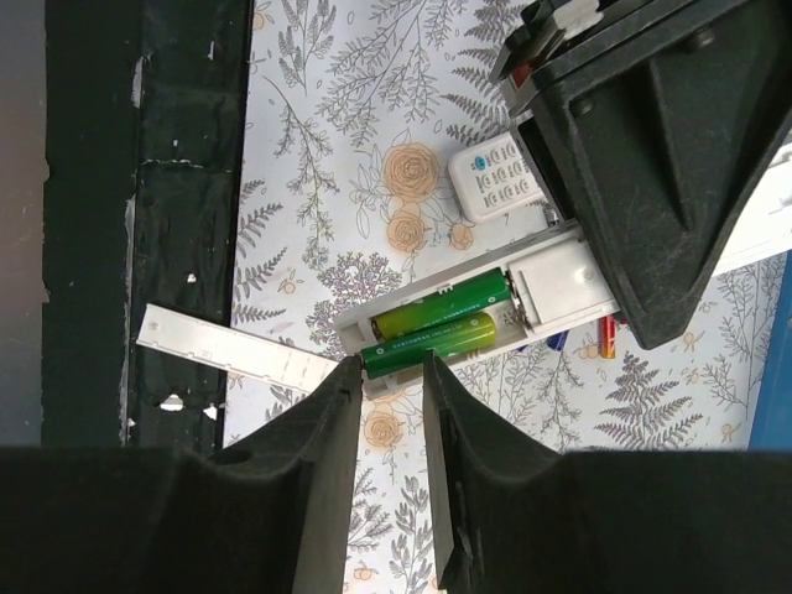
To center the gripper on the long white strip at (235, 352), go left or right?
It's left for the long white strip at (235, 352).

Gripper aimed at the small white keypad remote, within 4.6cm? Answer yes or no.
No

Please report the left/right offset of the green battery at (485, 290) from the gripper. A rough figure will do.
3cm to the right to line up with the green battery at (485, 290).

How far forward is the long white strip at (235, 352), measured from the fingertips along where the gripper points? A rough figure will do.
Close to 11cm.

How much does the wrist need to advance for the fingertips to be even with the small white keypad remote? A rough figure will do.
Estimated 19cm.

